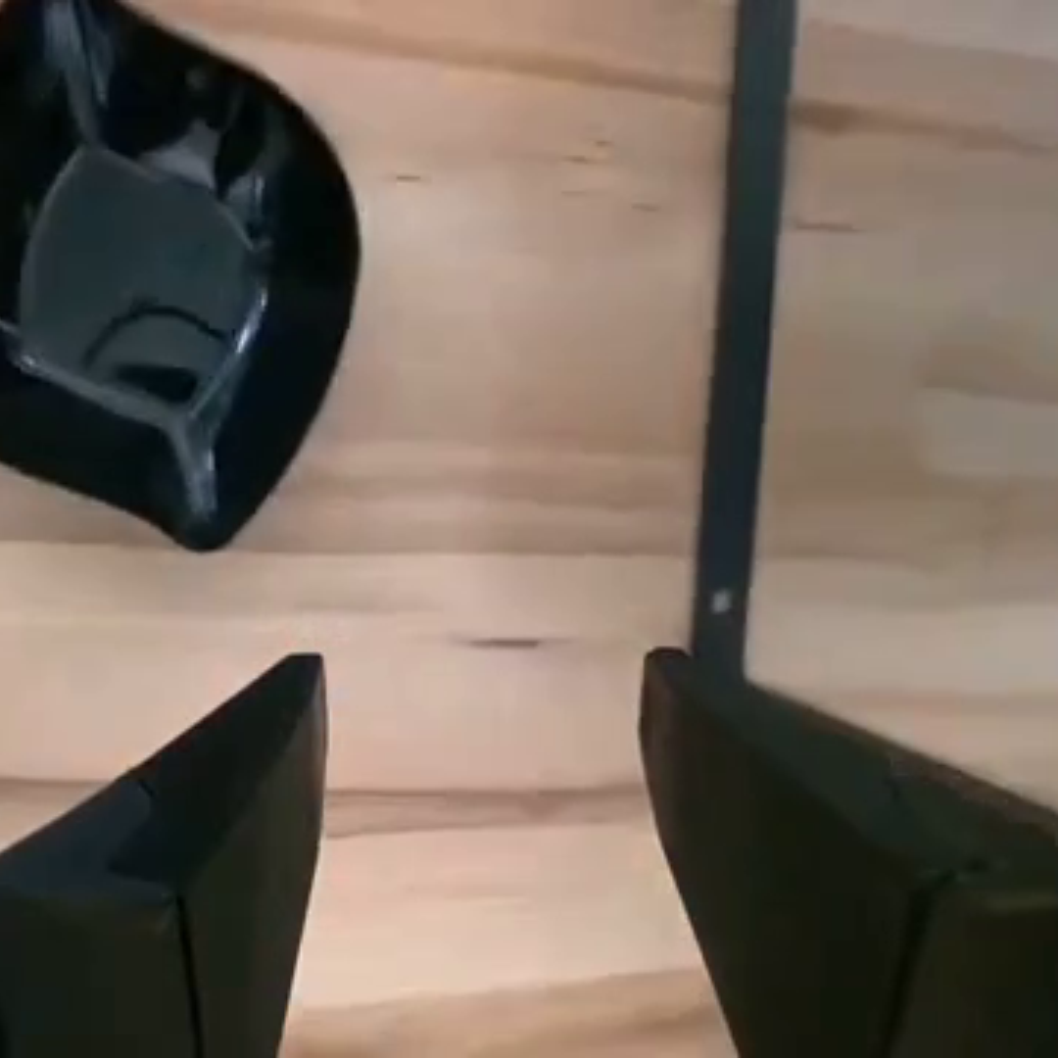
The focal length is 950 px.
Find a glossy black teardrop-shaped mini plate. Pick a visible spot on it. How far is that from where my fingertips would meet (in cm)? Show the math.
Where the fingertips would meet: pixel (492, 703), depth ~ 11.0 cm
Glossy black teardrop-shaped mini plate: pixel (124, 274), depth ~ 17.4 cm
Ahead = object depth - fingertip depth = 17.4 - 11.0 = 6.4 cm
Right of the fingertips ~ -6.1 cm
Down from the fingertips ~ -6.7 cm
Total distance = sqrt(ahead**2 + right**2 + down**2) = sqrt(6.4**2 + (-6.1)**2 + (-6.7)**2) = 11.1 cm
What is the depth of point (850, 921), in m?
0.065
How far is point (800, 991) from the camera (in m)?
0.072
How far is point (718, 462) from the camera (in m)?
0.242
